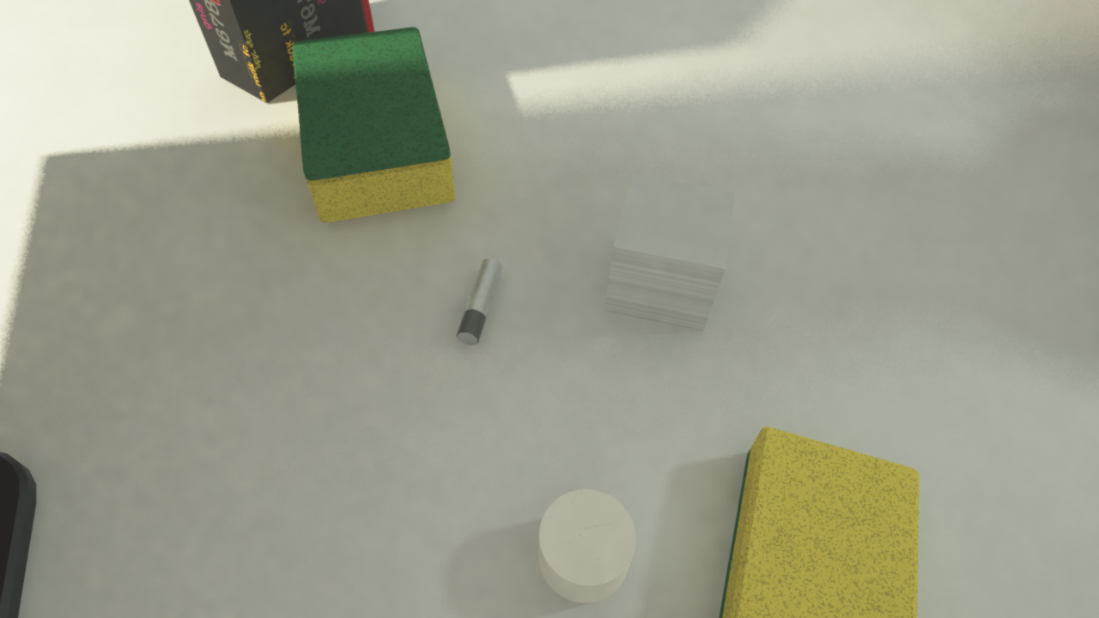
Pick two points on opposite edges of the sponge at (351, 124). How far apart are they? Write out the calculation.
Actual span ≈ 7.0 cm
Opposite edges: (299, 134), (439, 110)
Apparent span = √((439 - 299)² + (134 - 110)²) = 142 px
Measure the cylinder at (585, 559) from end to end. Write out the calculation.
Actual span ≈ 3.9 cm
Opposite edges: (583, 602), (590, 489)
Apparent span = √((590 - 583)² + (602 - 489)²) = 113 px
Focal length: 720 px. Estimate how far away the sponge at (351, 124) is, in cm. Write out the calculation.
Depth = focal length × actual span / apparent span = 720 × 7.0 / 142 = 35.5 cm
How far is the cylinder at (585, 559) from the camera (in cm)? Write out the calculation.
Depth = focal length × actual span / apparent span = 720 × 3.9 / 113 = 24.8 cm
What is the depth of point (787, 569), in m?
0.250
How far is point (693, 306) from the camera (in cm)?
32.5
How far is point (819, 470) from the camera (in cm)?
27.1
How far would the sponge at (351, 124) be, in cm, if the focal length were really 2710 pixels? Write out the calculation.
Depth = focal length × actual span / apparent span = 2710 × 7.0 / 142 = 133.6 cm
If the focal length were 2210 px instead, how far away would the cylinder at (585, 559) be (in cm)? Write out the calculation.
Depth = focal length × actual span / apparent span = 2210 × 3.9 / 113 = 76.3 cm
